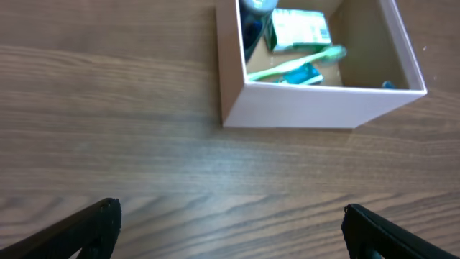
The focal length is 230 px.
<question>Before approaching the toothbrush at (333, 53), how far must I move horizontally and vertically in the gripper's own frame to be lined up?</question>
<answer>5.8 inches to the right, 1.0 inches up</answer>
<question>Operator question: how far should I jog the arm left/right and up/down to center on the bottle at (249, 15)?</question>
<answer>0.7 inches to the right, 2.9 inches up</answer>
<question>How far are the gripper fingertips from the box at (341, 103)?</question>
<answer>approx. 7.1 inches</answer>
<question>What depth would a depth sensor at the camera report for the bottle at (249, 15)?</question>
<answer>approx. 9.0 inches</answer>
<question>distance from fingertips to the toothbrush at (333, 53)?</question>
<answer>approx. 12.4 inches</answer>
